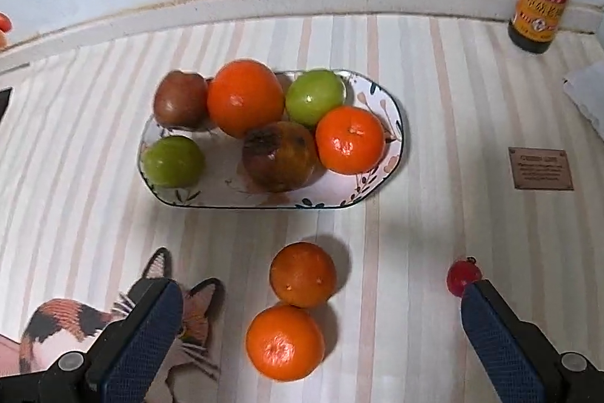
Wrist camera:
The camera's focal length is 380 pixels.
If I poke the small brown card at <540, 169> on its right side, will it slide toward the centre of the photo?
=> yes
In a mirror-image copy of this picture, where would the dark bruised fruit at <279, 156> be relative to the small brown card at <540, 169>: right or left?
=> right
